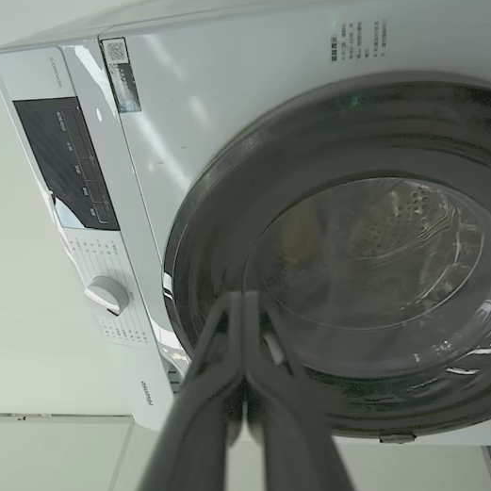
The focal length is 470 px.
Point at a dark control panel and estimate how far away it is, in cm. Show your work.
Position in the image: (66, 163)
Edges: (44, 98), (88, 228)
Size in pixels = √((88 − 44)² + (228 − 98)²) = 137 px
True size ≈ 14.8 cm
Depth = focal length × true size ÷ size in pixels = 470 × 14.8 ÷ 137 = 50.8 cm
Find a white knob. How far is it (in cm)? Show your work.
Position in the image: (106, 293)
Edges: (91, 280), (127, 307)
Size in pixels = √((127 − 91)² + (307 − 280)²) = 45 px
True size ≈ 5.6 cm
Depth = focal length × true size ÷ size in pixels = 470 × 5.6 ÷ 45 = 58.5 cm
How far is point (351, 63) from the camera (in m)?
0.403
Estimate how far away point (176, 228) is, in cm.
47.2
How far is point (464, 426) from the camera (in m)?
0.626
